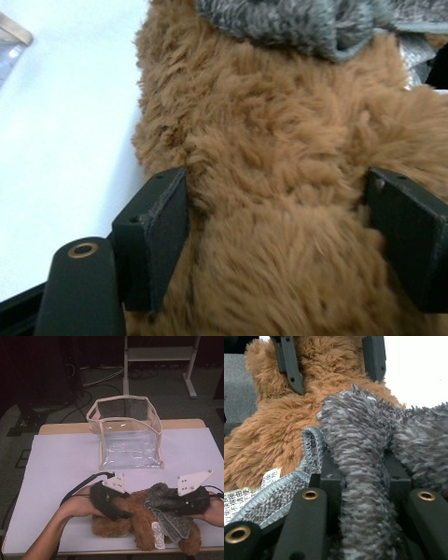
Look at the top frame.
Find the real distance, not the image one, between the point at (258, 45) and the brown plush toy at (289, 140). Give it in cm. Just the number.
3.9
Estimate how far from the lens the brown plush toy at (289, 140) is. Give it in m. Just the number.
0.103
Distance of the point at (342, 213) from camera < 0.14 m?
Yes.
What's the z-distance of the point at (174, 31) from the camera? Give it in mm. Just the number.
131
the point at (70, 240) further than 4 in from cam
Yes.
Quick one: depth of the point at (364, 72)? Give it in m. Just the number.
0.110
